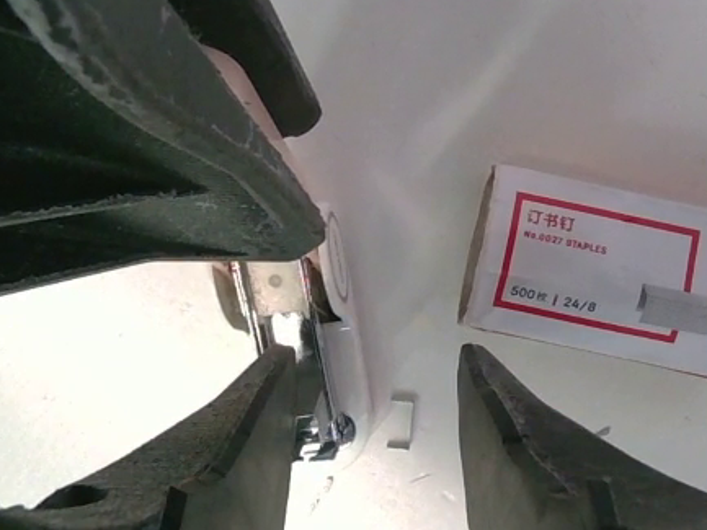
(1) Tell me which of the spot at pixel 44,150 and the spot at pixel 541,173 is more distant from the lens.
Solution: spot at pixel 541,173
(2) Distance of the spot at pixel 307,459 from the lens in mm? Digits only.
Solution: 161
(3) For this image, determine the depth of the spot at pixel 348,393. I need it in mm. Digits only.
Solution: 171
(4) camera to the spot at pixel 472,23 distance pls
I need it in mm. Digits only.
Solution: 165
(5) At what distance from the camera does the spot at pixel 325,343 appear in mm? Digits only.
Solution: 165
(6) Please report the distance between the lens and the spot at pixel 366,172. I need it in mm. Digits only.
Solution: 171
